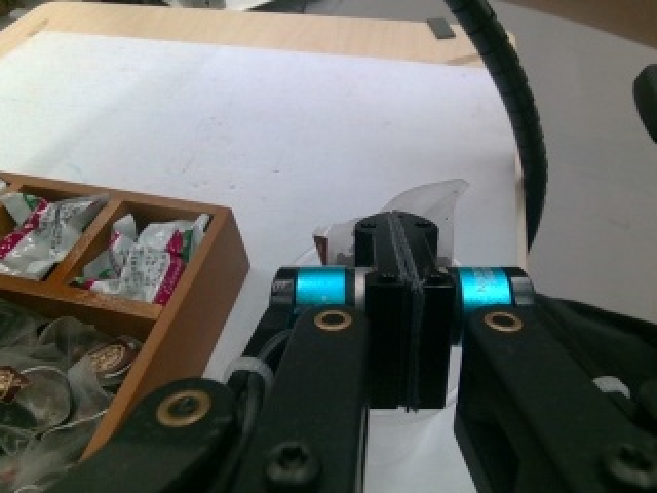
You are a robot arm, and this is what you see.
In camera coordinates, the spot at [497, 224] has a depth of 281 mm.
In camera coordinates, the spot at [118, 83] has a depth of 420 mm.
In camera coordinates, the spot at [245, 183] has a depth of 321 mm.
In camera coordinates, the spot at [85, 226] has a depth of 243 mm.
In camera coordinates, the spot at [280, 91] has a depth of 394 mm.
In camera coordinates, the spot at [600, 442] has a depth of 49 mm.
